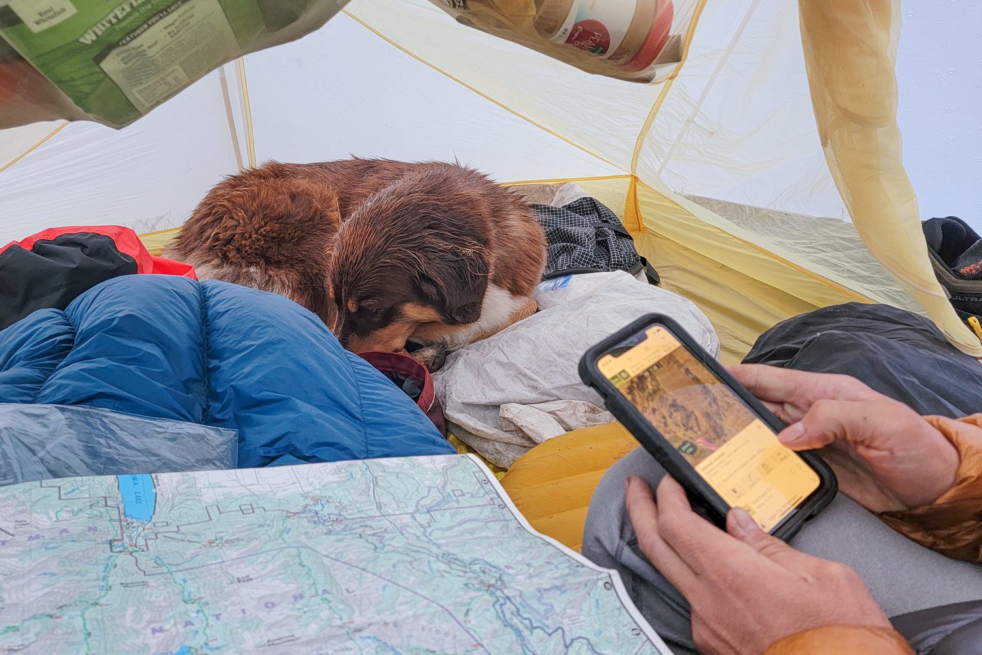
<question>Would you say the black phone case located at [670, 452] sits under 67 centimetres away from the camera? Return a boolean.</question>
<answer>true</answer>
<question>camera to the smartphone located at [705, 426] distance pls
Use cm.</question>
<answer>About 47.1 centimetres from the camera.</answer>
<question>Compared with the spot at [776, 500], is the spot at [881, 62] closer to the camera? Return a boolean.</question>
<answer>false</answer>
